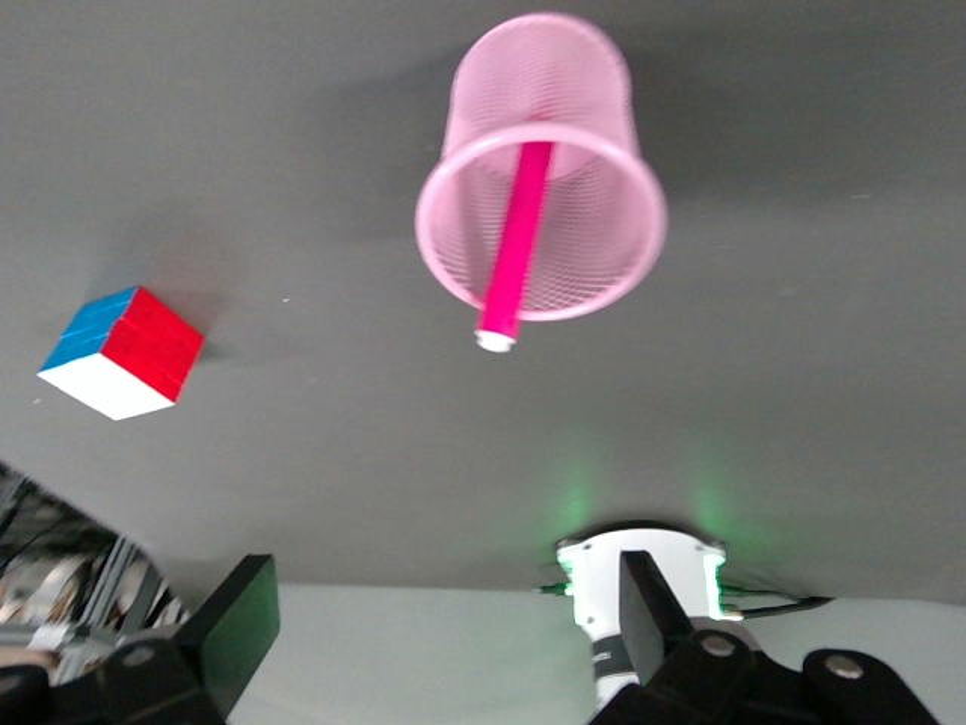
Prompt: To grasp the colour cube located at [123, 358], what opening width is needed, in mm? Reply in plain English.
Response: Something like 86 mm.

